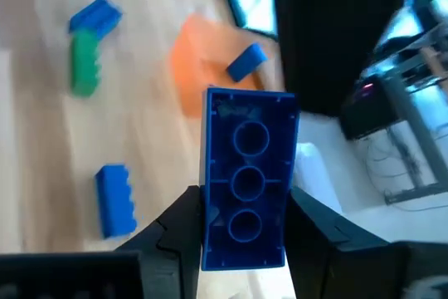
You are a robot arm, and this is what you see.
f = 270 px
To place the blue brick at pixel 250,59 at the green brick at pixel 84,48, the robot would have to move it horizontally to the left in the image.
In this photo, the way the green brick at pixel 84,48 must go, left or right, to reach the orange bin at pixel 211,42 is right.
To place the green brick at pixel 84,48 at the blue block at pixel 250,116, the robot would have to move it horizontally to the right in the image.
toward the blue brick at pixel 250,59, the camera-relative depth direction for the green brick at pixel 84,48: farther
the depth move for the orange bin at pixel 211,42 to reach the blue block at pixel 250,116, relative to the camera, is closer
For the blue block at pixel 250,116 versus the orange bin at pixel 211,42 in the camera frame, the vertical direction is down.
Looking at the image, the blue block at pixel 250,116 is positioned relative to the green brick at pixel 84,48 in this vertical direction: down.
